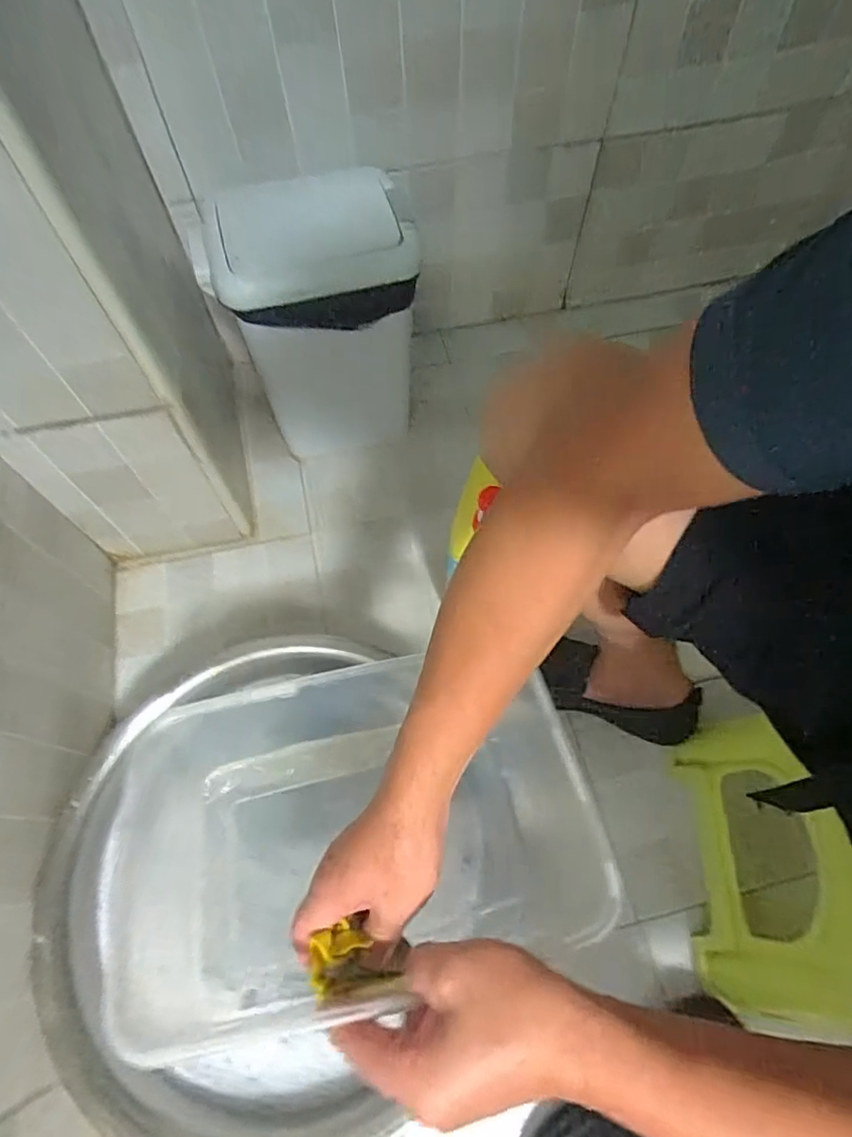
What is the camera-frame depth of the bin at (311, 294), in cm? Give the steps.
Edge pixels: (309, 176), (309, 458)
Real size parallel to the image plane ≈ 39.4 cm
Apparent size = 458 - 176 = 282 px
Focal length ≈ 570 px
Depth = focal length · real size / apparent size = 570 · 39.4 / 282 = 79.6 cm
